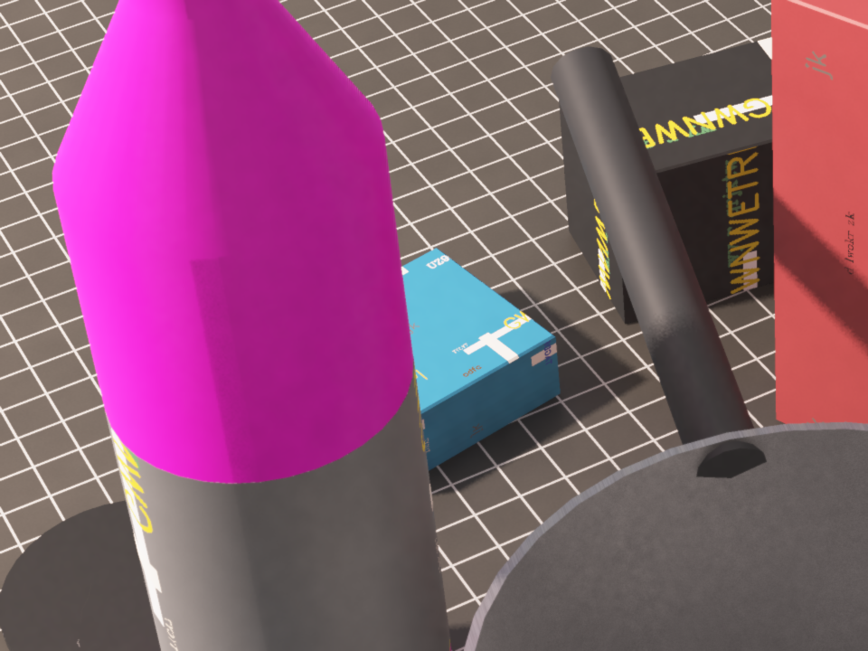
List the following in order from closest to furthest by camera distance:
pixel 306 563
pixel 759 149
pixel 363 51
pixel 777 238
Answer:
1. pixel 306 563
2. pixel 777 238
3. pixel 759 149
4. pixel 363 51

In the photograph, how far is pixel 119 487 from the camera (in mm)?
931

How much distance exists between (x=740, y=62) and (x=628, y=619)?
28.2 centimetres

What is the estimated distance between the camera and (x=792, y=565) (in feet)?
2.577

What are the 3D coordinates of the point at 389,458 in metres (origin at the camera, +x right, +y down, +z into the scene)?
(-0.012, 0.037, 0.718)

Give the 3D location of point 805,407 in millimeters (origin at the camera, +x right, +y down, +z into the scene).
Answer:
(130, 29, 910)

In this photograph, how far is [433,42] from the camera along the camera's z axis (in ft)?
3.713

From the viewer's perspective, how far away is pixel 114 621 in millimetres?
874

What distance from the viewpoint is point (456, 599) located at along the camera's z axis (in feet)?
2.863

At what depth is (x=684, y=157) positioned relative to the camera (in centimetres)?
93.8

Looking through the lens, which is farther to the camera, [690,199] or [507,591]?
[690,199]

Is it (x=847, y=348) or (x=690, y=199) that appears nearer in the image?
(x=847, y=348)

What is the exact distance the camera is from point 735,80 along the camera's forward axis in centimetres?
97.2

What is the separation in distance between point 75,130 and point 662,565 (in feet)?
0.745

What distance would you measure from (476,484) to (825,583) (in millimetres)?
165

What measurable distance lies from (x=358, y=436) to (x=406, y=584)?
0.216 feet

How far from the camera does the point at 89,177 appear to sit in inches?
25.93

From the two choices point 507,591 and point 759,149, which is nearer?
point 507,591

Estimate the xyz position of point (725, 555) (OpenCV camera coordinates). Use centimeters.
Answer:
(8.8, 6.9, 77.9)

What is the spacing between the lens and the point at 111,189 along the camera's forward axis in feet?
2.143

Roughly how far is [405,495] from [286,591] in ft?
0.142

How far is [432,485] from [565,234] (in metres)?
0.148

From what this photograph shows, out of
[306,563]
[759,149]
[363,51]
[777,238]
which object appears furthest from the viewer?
[363,51]
